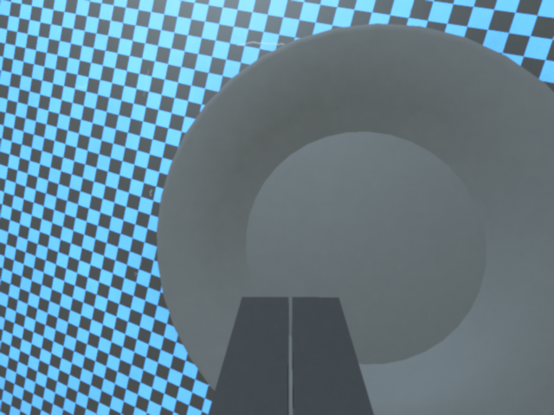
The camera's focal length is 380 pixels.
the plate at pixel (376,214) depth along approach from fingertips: 10 centimeters
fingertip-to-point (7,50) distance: 28 centimeters
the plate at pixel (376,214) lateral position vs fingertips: right by 4 centimeters
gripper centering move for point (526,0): right by 11 centimeters, then up by 11 centimeters
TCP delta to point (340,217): right by 3 centimeters, then up by 0 centimeters, then forward by 11 centimeters
